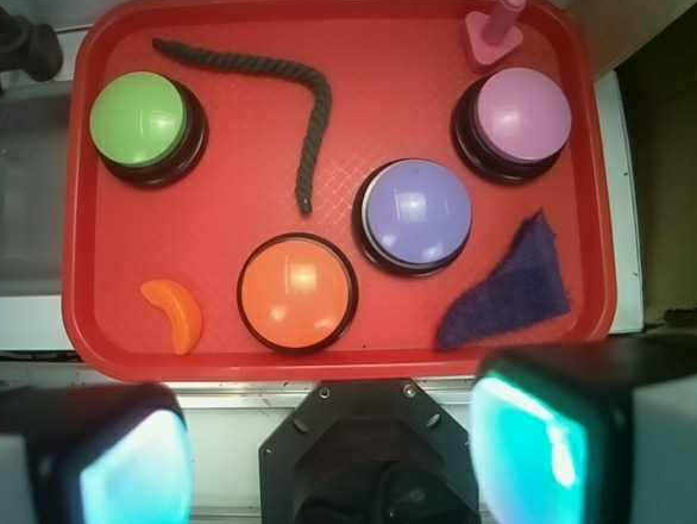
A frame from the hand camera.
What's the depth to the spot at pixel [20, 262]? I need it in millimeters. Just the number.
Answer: 294
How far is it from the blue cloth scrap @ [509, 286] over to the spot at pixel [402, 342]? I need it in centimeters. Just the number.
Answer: 8.7
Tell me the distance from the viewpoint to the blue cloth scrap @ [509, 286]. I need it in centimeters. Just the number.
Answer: 28.5
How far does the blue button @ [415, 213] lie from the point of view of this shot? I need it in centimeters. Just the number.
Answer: 25.8
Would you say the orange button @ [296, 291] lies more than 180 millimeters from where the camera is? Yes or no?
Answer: yes
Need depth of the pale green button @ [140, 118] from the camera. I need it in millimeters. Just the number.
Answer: 266
